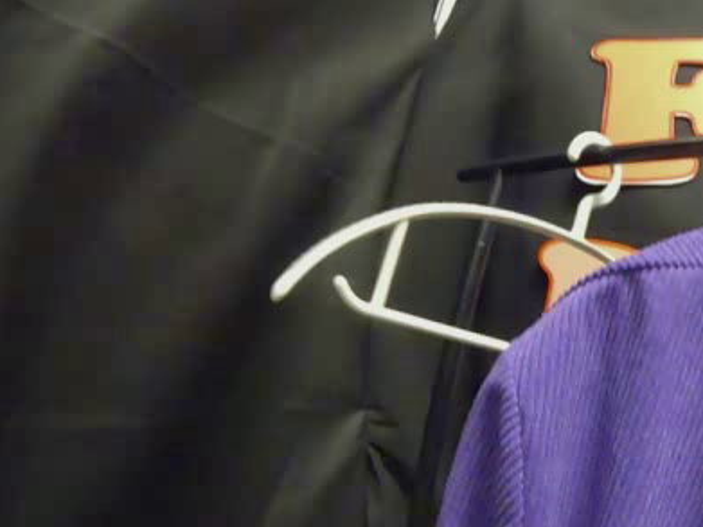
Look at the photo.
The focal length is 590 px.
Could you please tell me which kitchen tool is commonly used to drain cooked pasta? A colander
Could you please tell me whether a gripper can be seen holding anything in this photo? No, no gripper is visible
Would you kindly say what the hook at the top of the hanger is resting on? A black bar
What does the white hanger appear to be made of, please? Plastic, by the look of it
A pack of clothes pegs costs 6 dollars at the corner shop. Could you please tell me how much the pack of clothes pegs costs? 6 dollars
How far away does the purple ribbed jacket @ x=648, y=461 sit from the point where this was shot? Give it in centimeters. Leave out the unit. 17.1
